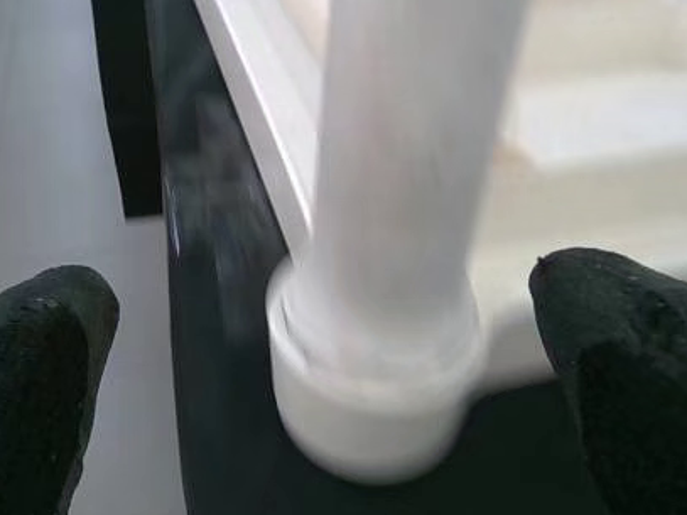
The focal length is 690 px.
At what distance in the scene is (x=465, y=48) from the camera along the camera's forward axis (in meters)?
0.114

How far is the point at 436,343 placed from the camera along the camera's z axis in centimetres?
16.3

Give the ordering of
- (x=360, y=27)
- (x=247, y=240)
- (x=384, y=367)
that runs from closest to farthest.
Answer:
(x=360, y=27) → (x=384, y=367) → (x=247, y=240)

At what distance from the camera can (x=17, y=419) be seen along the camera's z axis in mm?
70

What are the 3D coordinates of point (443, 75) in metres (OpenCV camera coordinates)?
(0.017, -0.031, 0.116)

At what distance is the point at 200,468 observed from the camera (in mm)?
193

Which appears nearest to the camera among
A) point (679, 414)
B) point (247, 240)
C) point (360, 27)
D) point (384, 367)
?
point (679, 414)

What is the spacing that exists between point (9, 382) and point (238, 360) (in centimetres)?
15.1

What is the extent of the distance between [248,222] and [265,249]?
1.8 cm

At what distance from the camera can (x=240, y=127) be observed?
0.316 m

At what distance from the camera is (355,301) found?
157mm

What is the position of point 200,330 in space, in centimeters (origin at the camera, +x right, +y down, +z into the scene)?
(-4.8, 2.4, 22.6)

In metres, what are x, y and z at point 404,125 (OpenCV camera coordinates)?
(0.011, -0.023, 0.121)

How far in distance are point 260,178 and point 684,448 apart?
234mm

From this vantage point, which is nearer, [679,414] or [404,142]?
[679,414]

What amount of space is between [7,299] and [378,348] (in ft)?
0.318

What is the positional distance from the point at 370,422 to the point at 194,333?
0.265ft

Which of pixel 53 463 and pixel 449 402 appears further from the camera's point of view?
pixel 449 402

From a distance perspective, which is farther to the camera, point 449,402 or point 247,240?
point 247,240

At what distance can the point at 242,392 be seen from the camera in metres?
0.210

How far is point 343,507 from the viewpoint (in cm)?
18.5

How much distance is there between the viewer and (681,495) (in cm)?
7.2

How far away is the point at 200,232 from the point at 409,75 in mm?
161
